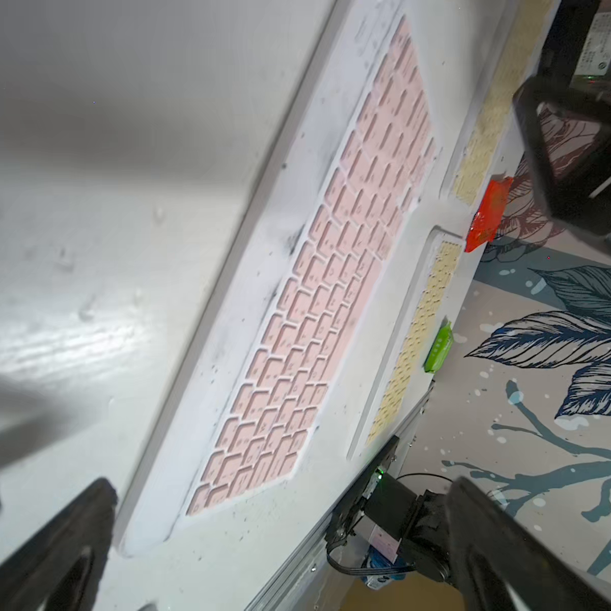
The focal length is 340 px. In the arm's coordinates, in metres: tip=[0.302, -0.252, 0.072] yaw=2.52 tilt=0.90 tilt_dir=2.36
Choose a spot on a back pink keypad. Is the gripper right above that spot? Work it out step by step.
Back pink keypad: at (309, 325)
Where the gripper would land: (162, 392)
Gap right in the image ~ 0.087 m
Gap up in the image ~ -0.022 m (as if seen from straight overhead; perspective puts the point's pixel above the landing spot)
Image right, in the arm's axes = (cos(yaw), sin(yaw)) = (cos(2.52), sin(2.52)) = (-0.813, 0.582)
Image up, in the arm's axes = (-sin(yaw), cos(yaw)) = (-0.582, -0.813)
Move = gap right * image right + gap up * image up = 0.087 * (-0.813, 0.582) + (-0.022) * (-0.582, -0.813) = (-0.058, 0.069) m
Target = tip + move = (0.302, -0.252) + (-0.058, 0.069) = (0.244, -0.183) m
Length of the move = sqrt((-0.058)**2 + 0.069**2) = 0.090 m
Lined up (within 0.02 m)? 0.090 >= 0.02, so no
